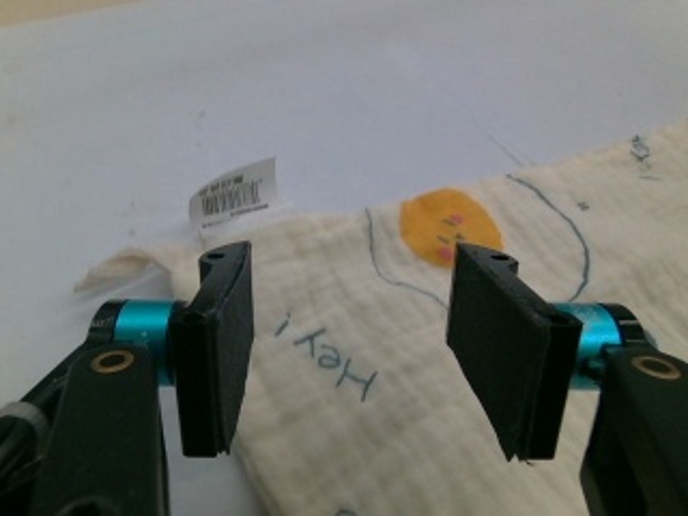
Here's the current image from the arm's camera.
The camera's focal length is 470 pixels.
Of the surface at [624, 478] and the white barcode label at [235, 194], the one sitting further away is the white barcode label at [235, 194].
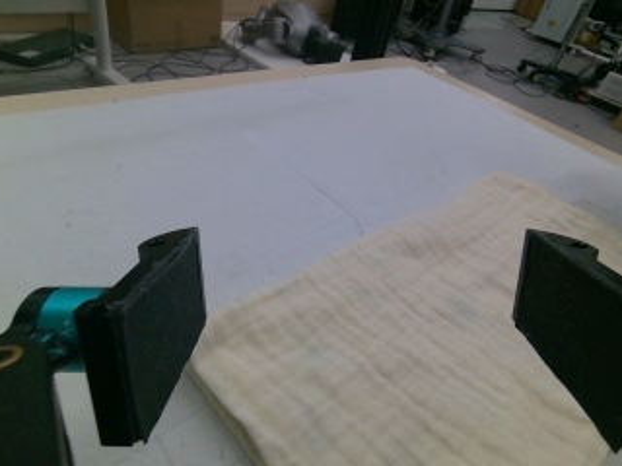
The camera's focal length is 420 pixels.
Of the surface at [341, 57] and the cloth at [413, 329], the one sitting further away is the surface at [341, 57].
